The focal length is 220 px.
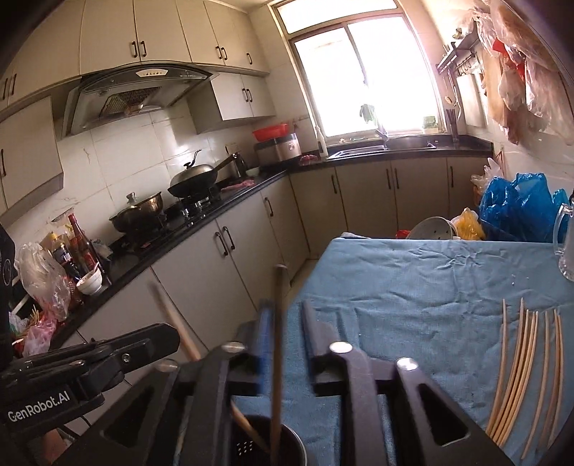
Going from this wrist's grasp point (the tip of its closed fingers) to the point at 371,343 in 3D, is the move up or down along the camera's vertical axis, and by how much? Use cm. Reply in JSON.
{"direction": "down", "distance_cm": 9.4}

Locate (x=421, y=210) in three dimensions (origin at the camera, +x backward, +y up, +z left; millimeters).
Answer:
(-1178, 235, -871)

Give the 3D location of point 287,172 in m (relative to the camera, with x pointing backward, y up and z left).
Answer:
(-1.509, 0.534, -0.034)

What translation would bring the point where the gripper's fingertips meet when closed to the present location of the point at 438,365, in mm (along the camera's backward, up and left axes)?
(-64, -110, -191)

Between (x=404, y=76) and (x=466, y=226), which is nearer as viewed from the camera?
(x=466, y=226)

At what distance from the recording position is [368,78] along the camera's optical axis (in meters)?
1.330

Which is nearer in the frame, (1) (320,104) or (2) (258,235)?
(2) (258,235)

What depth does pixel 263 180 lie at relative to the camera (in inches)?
51.68

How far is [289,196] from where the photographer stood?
60.61 inches

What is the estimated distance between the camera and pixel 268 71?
1552mm

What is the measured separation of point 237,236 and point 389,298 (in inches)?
35.44

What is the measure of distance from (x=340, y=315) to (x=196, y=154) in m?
1.482

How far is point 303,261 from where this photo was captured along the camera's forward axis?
1.757 metres

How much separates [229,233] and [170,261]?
34.6cm

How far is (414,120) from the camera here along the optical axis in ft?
4.397

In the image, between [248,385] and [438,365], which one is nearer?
[248,385]

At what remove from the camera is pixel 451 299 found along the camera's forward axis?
26.7cm

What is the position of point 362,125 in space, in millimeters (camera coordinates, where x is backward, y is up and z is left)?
(-1615, 1062, -687)

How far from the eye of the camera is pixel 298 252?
1664 millimetres

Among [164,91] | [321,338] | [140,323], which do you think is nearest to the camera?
[321,338]

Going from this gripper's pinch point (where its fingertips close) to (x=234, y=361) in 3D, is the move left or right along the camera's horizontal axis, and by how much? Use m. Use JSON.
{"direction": "left", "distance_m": 0.019}

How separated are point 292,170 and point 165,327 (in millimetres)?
1510

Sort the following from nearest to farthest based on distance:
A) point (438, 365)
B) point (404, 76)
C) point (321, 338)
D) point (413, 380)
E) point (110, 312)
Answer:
point (413, 380)
point (321, 338)
point (438, 365)
point (110, 312)
point (404, 76)

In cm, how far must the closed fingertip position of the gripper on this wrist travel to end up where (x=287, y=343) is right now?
20.6

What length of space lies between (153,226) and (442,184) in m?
1.606

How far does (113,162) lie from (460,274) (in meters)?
1.553

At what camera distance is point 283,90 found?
164.8 cm
